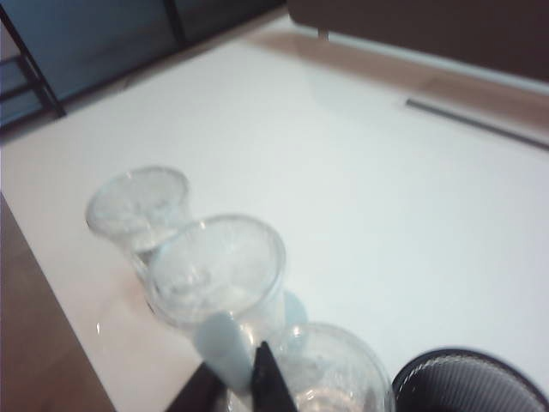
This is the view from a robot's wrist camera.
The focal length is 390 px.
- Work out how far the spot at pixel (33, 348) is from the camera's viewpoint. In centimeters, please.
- The spot at pixel (33, 348) sits about 123.0 cm away.
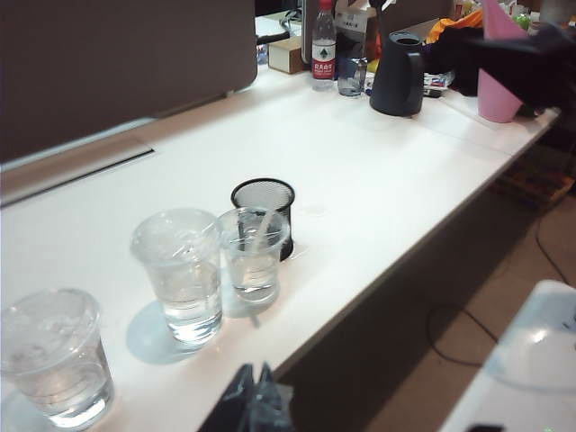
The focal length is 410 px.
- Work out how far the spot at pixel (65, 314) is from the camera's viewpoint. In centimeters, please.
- The spot at pixel (65, 314) sits about 37.7 cm away.
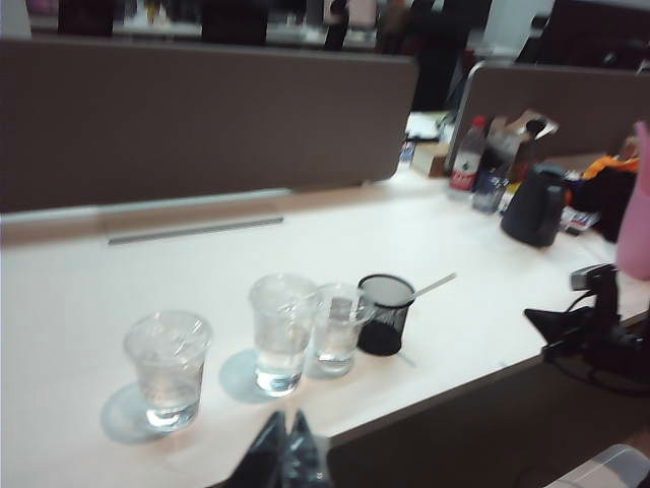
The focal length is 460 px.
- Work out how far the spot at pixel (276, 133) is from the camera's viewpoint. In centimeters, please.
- The spot at pixel (276, 133) sits about 112.2 cm away.
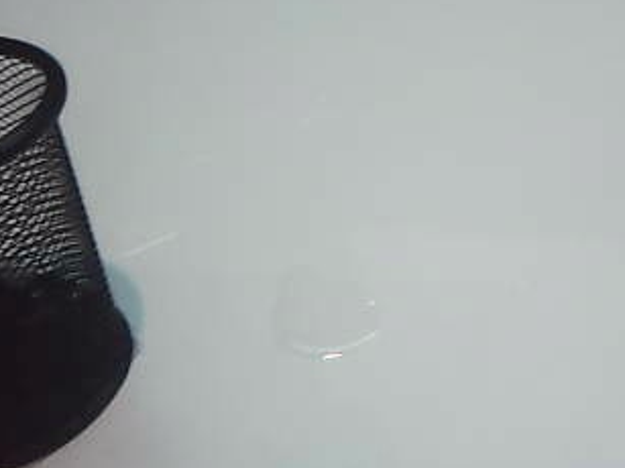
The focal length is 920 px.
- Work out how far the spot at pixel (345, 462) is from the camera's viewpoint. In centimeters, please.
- The spot at pixel (345, 462) sits about 26.9 cm away.
